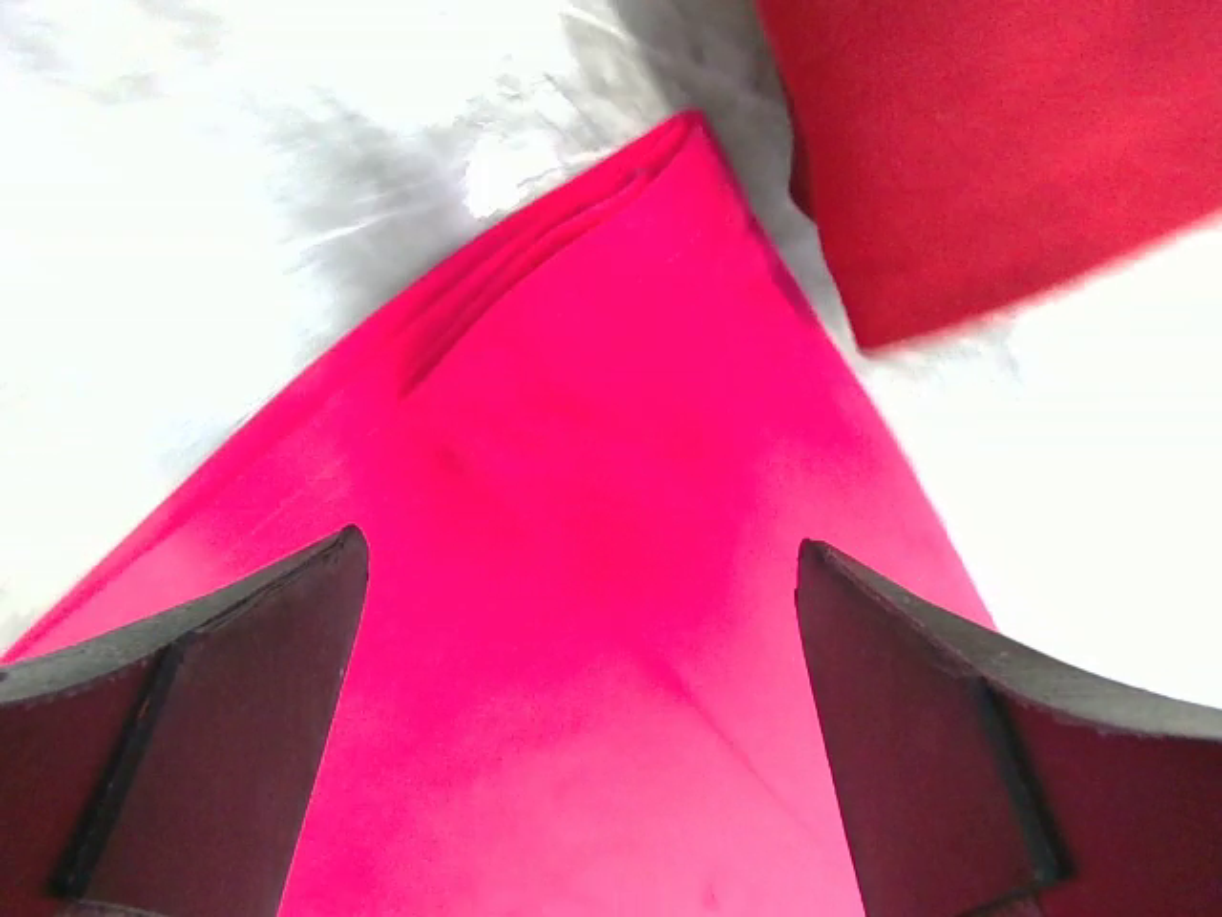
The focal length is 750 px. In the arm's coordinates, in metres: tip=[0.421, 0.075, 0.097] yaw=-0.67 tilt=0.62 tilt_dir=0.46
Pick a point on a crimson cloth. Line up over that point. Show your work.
Crimson cloth: pixel (611, 497)
Where the gripper would land: (516, 446)
Error right in the image ~ 0.028 m
Error up in the image ~ -0.017 m
Image right, in the arm's axes = (cos(yaw), sin(yaw)) = (cos(-0.67), sin(-0.67)) = (0.784, -0.621)
Image up, in the arm's axes = (-sin(yaw), cos(yaw)) = (0.621, 0.784)
Move = error right * image right + error up * image up = 0.028 * (0.784, -0.621) + (-0.017) * (0.621, 0.784) = (0.011, -0.031) m
Target = tip + move = (0.421, 0.075) + (0.011, -0.031) = (0.432, 0.044) m
Distance to move = sqrt(0.011**2 + (-0.031)**2) = 0.033 m
Lined up before the move (within 0.02 m)? 0.033 >= 0.02, so no
